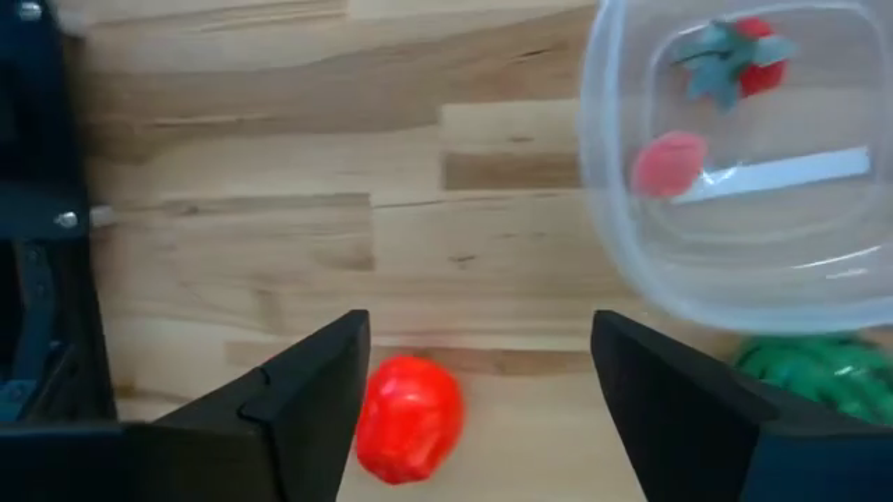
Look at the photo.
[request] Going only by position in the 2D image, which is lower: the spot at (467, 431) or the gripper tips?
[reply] The spot at (467, 431)
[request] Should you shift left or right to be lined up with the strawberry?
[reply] Right
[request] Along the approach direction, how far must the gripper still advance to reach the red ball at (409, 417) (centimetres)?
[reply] 9.0 cm
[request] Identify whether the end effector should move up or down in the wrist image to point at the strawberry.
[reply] Up
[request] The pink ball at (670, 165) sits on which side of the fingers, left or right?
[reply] Right
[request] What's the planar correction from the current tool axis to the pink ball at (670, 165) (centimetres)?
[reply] Right by 9.7 cm, up by 2.2 cm
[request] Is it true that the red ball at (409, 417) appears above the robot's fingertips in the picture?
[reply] No
